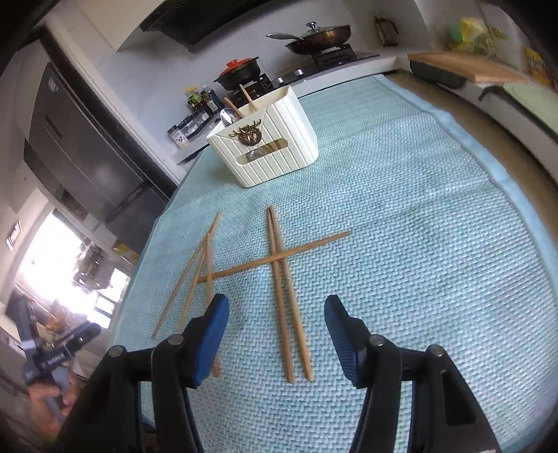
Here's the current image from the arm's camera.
Behind point (x=268, y=404), at a greater camera distance, sits the woven-textured pale teal mat near (x=418, y=227), by 0.03 m.
Behind point (x=367, y=202), at a greater camera distance, sits point (x=234, y=163), by 0.12 m.
Behind point (x=433, y=218), at a greater camera distance, sits point (x=388, y=139), by 0.11 m.
Relative to the camera, point (x=266, y=372) sits at a depth of 0.18 m.
